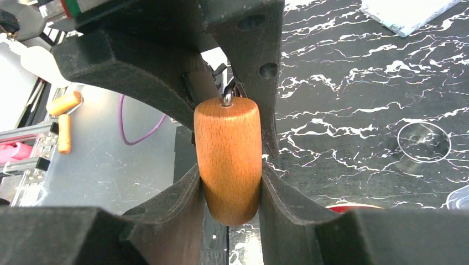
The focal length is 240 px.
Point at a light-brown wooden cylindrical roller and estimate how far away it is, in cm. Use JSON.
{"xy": [227, 125], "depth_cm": 9.8}
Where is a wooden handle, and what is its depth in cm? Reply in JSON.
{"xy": [64, 142], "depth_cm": 62.2}
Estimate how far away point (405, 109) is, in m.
0.433
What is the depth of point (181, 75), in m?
0.112
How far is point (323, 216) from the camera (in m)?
0.070
